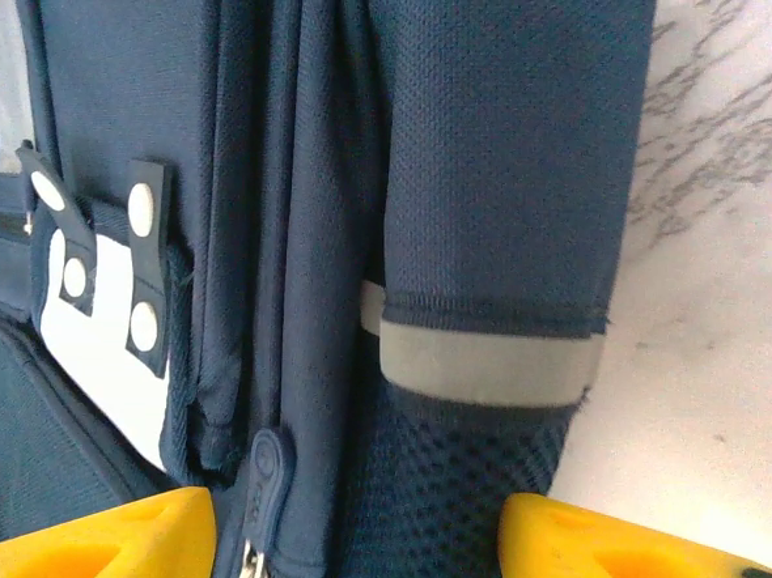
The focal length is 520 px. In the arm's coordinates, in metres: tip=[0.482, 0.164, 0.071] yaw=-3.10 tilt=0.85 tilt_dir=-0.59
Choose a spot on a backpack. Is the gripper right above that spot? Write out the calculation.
Backpack: at (486, 171)
Going straight down, the gripper lands at: (373, 510)
Gap right in the image ≈ 0.028 m
Gap up in the image ≈ 0.057 m
Image right, in the arm's axes = (cos(yaw), sin(yaw)) = (cos(-3.10), sin(-3.10)) = (-0.999, -0.042)
Image up, in the arm's axes = (-sin(yaw), cos(yaw)) = (0.042, -0.999)
Move = gap right × image right + gap up × image up = 0.028 × (-0.999, -0.042) + 0.057 × (0.042, -0.999) = (-0.026, -0.058) m
New position = tip + move = (0.482, 0.164) + (-0.026, -0.058) = (0.456, 0.106) m
Length of the move = √((-0.026)² + (-0.058)²) = 0.064 m
Lined up (within 0.02 m)? 0.064 ≥ 0.02, so no
